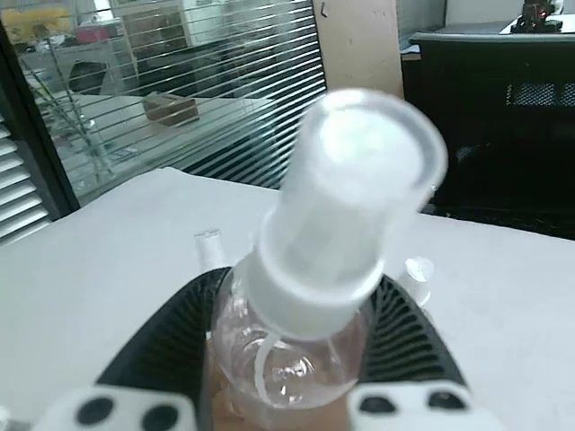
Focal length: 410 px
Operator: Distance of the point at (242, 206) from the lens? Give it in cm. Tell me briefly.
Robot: The range from the camera to the point at (242, 206) is 60 cm.
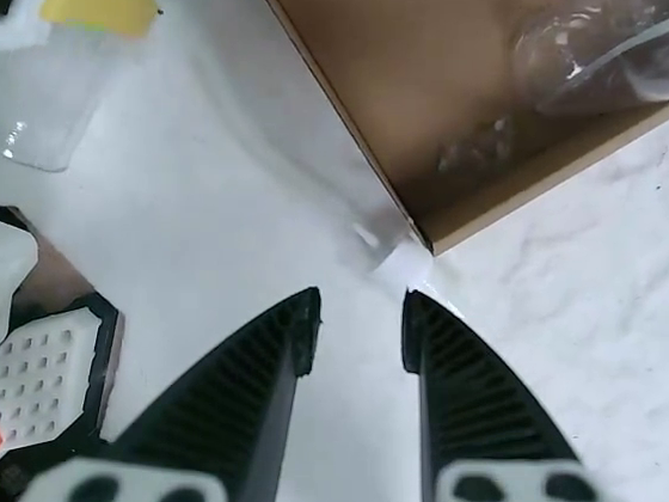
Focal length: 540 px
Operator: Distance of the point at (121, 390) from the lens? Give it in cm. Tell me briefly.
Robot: The range from the camera to the point at (121, 390) is 26 cm.
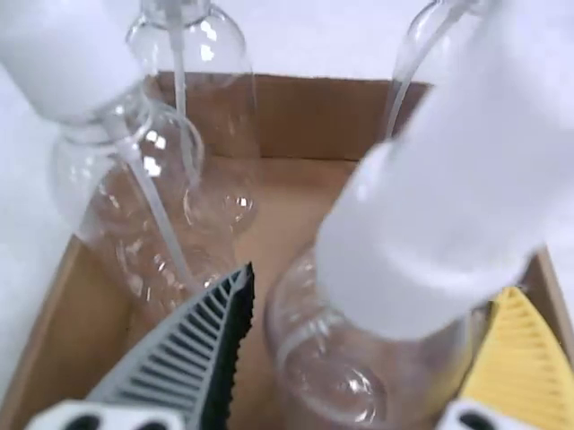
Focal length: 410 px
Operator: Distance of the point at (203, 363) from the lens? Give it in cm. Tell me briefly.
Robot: The range from the camera to the point at (203, 363) is 9 cm.
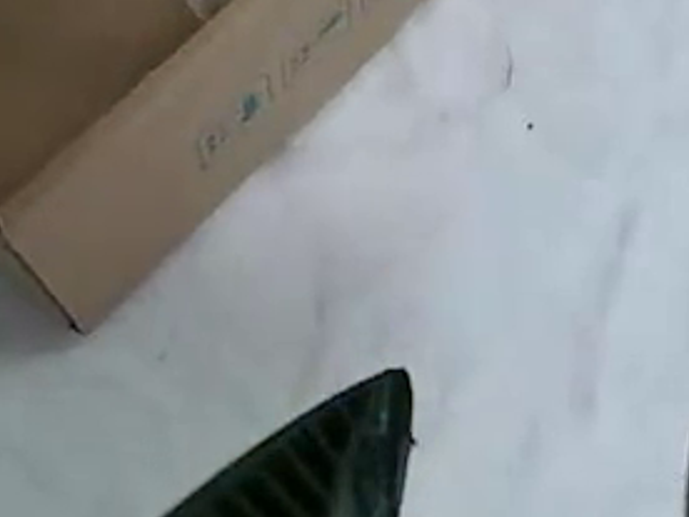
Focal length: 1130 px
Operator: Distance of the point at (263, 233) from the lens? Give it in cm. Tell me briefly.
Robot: The range from the camera to the point at (263, 233) is 24 cm.
